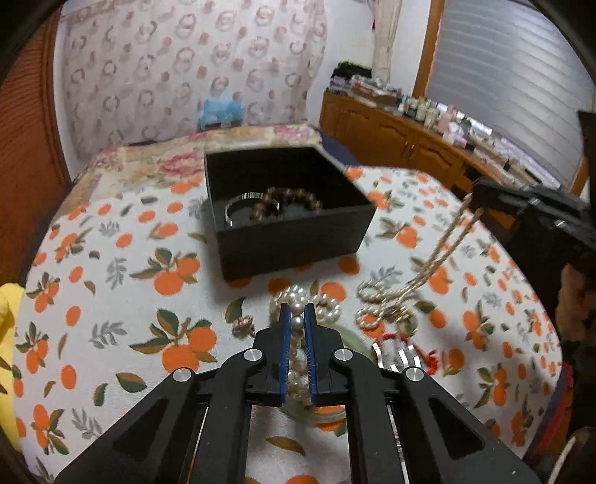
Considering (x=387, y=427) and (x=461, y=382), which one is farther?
(x=461, y=382)

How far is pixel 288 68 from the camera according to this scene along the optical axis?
1532 millimetres

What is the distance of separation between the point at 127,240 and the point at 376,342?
25.1 cm

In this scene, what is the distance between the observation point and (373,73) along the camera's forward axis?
1.54m

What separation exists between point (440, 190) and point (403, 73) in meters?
1.91

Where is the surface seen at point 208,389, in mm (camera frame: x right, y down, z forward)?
(-31, 47, 65)

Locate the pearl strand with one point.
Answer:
(298, 303)

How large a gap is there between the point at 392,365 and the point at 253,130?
1.37m

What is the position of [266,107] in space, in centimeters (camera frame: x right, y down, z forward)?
(-28.2, -131.4, 175.6)

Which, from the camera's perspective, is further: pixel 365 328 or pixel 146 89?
pixel 146 89

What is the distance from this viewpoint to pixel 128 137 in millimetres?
1363

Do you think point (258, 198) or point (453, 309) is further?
point (258, 198)

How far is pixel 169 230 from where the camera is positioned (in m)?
0.21

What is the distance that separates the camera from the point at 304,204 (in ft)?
0.84

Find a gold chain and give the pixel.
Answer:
(429,268)

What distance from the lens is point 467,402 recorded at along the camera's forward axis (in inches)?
4.78

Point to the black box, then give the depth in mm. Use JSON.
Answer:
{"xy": [298, 238], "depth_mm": 170}

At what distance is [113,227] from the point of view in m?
0.20

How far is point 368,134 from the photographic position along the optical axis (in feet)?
5.10

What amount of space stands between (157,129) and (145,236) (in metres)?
1.94
